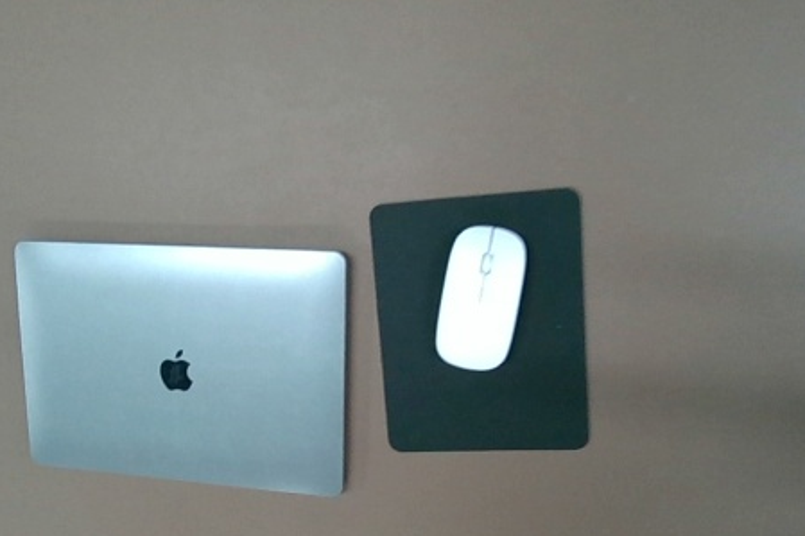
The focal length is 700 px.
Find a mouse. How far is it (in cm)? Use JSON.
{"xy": [481, 300], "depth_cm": 53.3}
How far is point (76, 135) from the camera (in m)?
0.596
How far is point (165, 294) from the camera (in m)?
0.596
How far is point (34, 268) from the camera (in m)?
0.619
